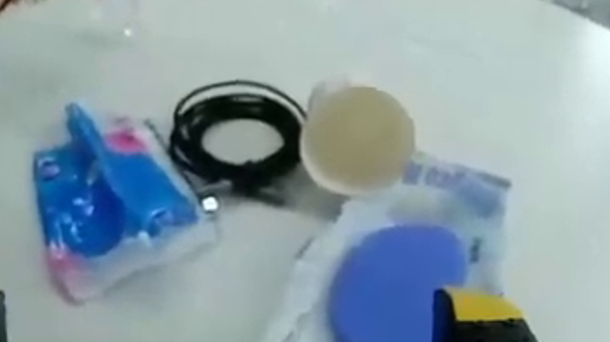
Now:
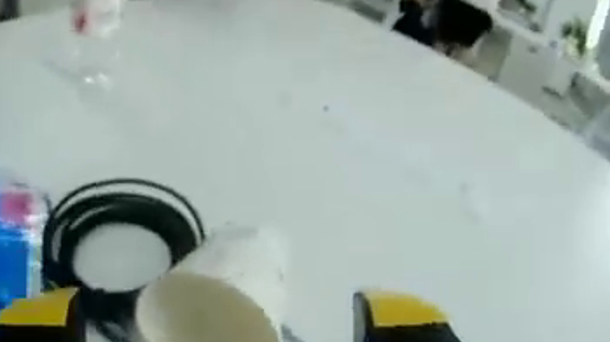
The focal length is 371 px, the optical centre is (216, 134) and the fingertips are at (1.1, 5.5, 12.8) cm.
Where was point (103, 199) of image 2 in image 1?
[204, 104]
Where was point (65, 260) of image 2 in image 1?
[202, 155]
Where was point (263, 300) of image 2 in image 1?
[401, 102]
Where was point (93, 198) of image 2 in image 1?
[196, 105]
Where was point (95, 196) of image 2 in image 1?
[196, 103]
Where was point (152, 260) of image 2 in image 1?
[266, 137]
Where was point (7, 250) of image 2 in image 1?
[142, 170]
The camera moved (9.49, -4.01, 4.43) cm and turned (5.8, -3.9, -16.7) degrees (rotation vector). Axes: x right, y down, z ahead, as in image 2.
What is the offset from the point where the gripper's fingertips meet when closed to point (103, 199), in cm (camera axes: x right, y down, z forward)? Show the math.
In image 1: (204, 104)
Lens distortion: small
Without the rotation = (204, 104) rotated by (-5.8, 3.9, 16.7) degrees = (233, 143)
Shift in x = 233 − 103 = 130 px
Pixels from centre = 233 − 216 = 17 px
Depth = (focal length × move right − pixels from centre × move ahead) / shift = (371 × 9.49 − 17 × 4.43) / 130 = (3520.79 − 75.31) / 130 = 3445.48 / 130 = 26.5 cm
Right of the camera ≈ -8.4 cm
Down from the camera ≈ 4.9 cm
From the fingertips = (right, down, depth) − fingertips = (-8.4, 4.9, 26.5) − (1.1, 5.5, 12.8) = (-9.5, -0.6, 13.7) cm
Would closing now pinch that exact spot? no
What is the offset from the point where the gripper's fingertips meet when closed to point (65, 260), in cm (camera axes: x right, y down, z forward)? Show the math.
In image 1: (202, 155)
Lens distortion: too large to triangulate
Depth by eye ≈ 20.9 cm
Right of the camera ≈ -9.5 cm
Down from the camera ≈ 8.0 cm
From the fingertips = (right, down, depth) − fingertips = (-9.5, 8.0, 20.9) − (1.1, 5.5, 12.8) = (-10.6, 2.5, 8.1) cm
Would closing now pinch that exact spot? no
